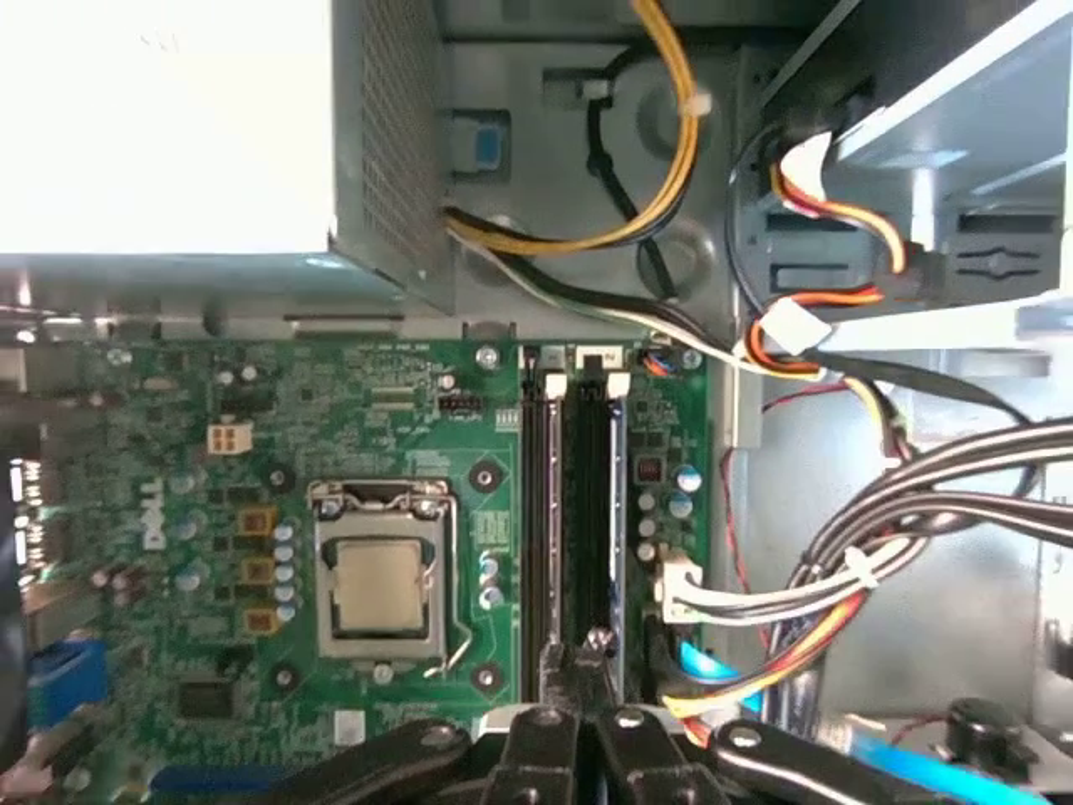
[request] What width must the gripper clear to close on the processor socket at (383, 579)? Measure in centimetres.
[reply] Probably around 4.7cm.
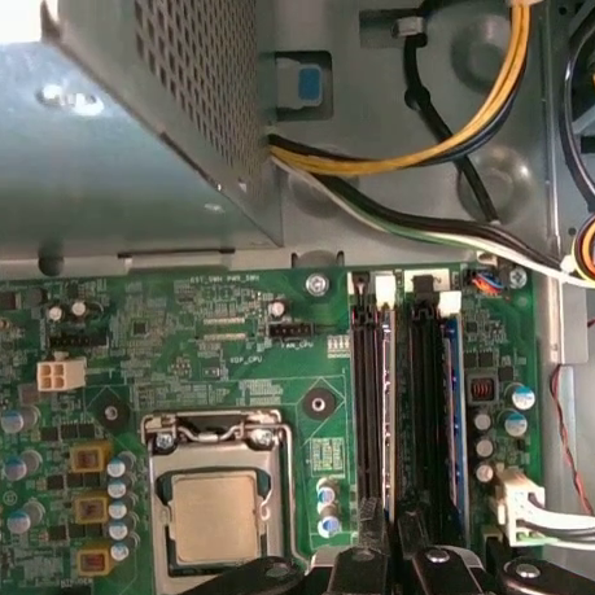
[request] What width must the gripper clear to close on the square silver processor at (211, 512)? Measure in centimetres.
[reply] Probably around 3.2cm.
